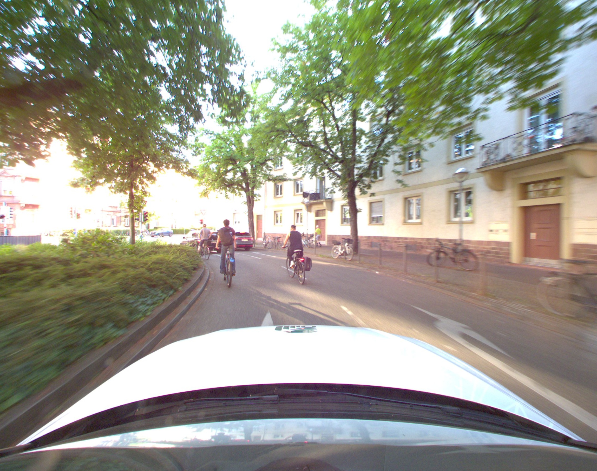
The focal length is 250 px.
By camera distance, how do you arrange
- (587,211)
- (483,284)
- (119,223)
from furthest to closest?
(119,223) → (587,211) → (483,284)

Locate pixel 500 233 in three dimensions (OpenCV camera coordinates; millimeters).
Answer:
(8372, -91, 10663)

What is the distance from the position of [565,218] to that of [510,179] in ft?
7.80

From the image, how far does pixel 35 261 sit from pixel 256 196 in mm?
20304

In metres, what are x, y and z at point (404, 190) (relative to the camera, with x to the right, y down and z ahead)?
(6.52, -2.76, 15.71)

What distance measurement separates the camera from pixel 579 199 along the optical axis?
325 inches

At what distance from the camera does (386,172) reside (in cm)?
1700

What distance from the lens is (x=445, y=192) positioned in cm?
1313

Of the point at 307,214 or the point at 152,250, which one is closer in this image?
the point at 152,250

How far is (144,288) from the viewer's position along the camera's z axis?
4484 millimetres

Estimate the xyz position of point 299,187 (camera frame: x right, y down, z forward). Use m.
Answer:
(0.03, -4.79, 25.45)

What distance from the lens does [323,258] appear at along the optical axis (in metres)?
13.9

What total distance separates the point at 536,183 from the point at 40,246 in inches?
784

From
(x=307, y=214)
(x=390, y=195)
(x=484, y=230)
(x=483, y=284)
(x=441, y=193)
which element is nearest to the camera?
(x=483, y=284)

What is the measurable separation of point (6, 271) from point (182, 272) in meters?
3.25

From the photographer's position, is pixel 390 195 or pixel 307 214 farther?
pixel 307 214

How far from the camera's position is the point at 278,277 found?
8.36m

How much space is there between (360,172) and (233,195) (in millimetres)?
19904

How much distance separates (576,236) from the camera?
8.37 meters

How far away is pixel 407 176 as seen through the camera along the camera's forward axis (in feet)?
50.7

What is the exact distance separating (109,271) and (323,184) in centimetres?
2037

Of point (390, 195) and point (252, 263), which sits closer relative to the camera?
point (252, 263)

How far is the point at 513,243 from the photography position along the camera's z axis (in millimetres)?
10247
